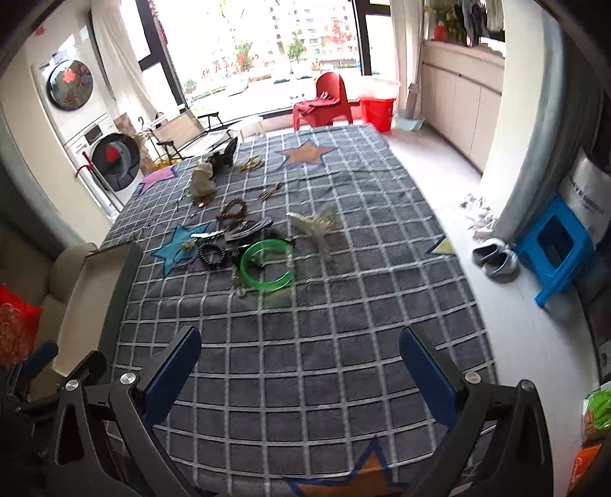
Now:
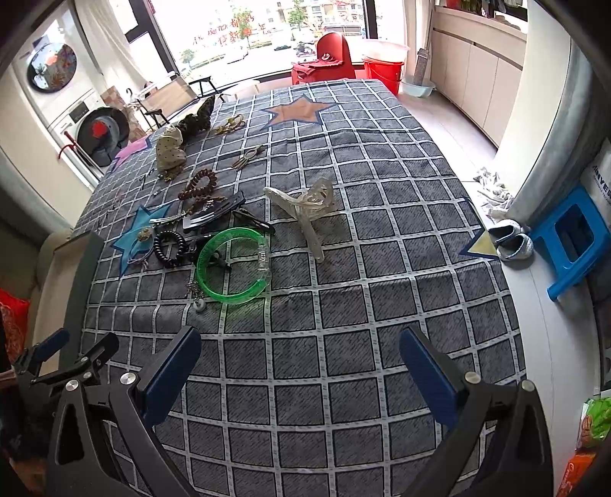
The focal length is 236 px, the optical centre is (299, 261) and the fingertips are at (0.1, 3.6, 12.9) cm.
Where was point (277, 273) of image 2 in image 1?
[299, 270]
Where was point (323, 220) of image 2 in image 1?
[329, 235]
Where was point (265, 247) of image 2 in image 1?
[290, 253]
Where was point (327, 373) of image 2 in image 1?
[336, 331]
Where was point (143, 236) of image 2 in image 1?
[187, 246]
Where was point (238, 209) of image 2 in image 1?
[267, 228]
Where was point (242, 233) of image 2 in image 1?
[271, 244]
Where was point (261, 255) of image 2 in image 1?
[288, 258]
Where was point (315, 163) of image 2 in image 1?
[322, 196]
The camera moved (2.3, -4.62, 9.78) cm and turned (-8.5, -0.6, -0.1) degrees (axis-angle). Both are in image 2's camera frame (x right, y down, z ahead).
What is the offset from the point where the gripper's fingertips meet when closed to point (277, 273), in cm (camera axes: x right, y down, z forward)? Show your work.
In image 1: (299, 270)
Lens distortion: small
Corrected for the turn = (299, 270) rotated by (8.5, 0.6, 0.1) degrees = (301, 235)
Parallax in y = 235 - 273 = -38 px
Pixels from centre = 235 - 261 = -26 px
Depth = (focal length * move down - pixels from centre * move ahead) / parallax = (236 * (-4.62) - (-26) * 9.78) / (-38) = (-1090.32 - (-254.28)) / (-38) = -836.04 / (-38) = 22.0 cm
Right of the camera = (x - centre x) * depth / focal length = (277 - 299) * 22.0 / 236 = -2.1 cm
Down from the camera = (y - centre y) * depth / focal length = (273 - 261) * 22.0 / 236 = 1.1 cm
Offset = (right, down, depth) - fingertips = (-2.1, 1.1, 22.0) - (0.1, 3.6, 12.9) = (-2.2, -2.5, 9.1) cm
Between the fingers? no
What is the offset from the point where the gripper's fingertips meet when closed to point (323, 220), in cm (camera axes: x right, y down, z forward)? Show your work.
In image 1: (329, 235)
Lens distortion: small
Corrected for the turn = (329, 235) rotated by (8.5, 0.6, 0.1) degrees = (332, 199)
Parallax in y = 199 - 220 = -21 px
Pixels from centre = 199 - 261 = -62 px
Depth = (focal length * move down - pixels from centre * move ahead) / parallax = (236 * (-4.62) - (-62) * 9.78) / (-21) = (-1090.32 - (-606.36)) / (-21) = -483.96 / (-21) = 23.0 cm
Right of the camera = (x - centre x) * depth / focal length = (323 - 299) * 23.0 / 236 = 2.3 cm
Down from the camera = (y - centre y) * depth / focal length = (220 - 261) * 23.0 / 236 = -4.0 cm
Offset = (right, down, depth) - fingertips = (2.3, -4.0, 23.0) - (0.1, 3.6, 12.9) = (2.2, -7.6, 10.1) cm
Between the fingers? no
